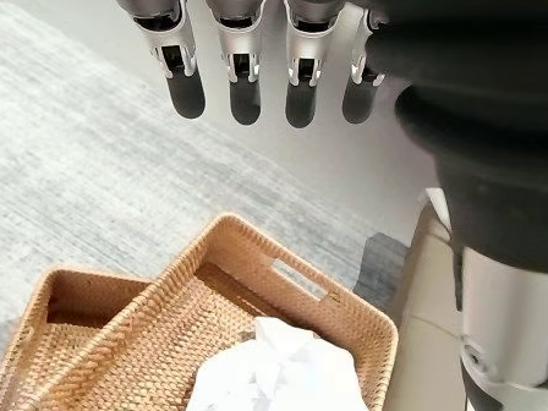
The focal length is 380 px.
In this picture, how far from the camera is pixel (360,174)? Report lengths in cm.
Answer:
112.4 cm
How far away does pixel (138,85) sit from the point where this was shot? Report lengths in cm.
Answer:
100.9 cm
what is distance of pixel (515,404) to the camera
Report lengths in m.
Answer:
0.076 m
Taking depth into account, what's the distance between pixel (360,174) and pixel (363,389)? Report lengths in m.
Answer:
0.769 m
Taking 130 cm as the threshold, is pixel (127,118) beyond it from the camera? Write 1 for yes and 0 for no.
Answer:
0
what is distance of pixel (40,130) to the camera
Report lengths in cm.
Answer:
77.5 cm
